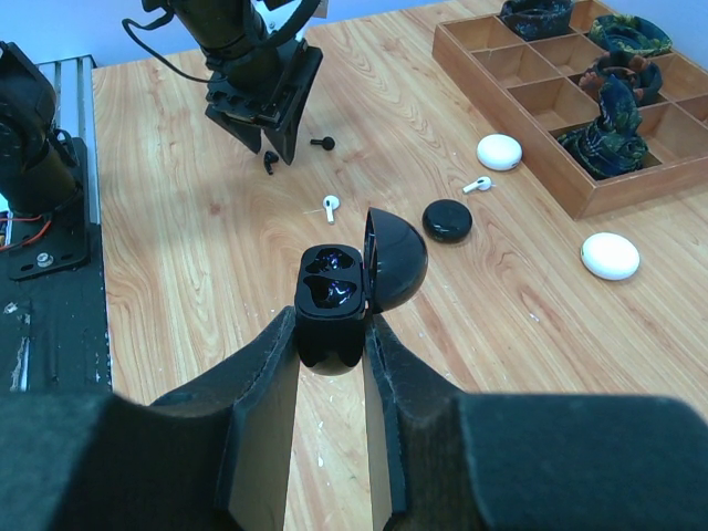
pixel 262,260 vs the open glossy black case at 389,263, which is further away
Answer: pixel 262,260
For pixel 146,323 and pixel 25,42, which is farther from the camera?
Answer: pixel 25,42
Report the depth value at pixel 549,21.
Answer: 55.5 cm
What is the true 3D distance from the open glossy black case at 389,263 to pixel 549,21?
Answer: 58.9 cm
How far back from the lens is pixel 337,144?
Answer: 51.7 cm
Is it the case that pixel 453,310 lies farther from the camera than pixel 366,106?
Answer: no
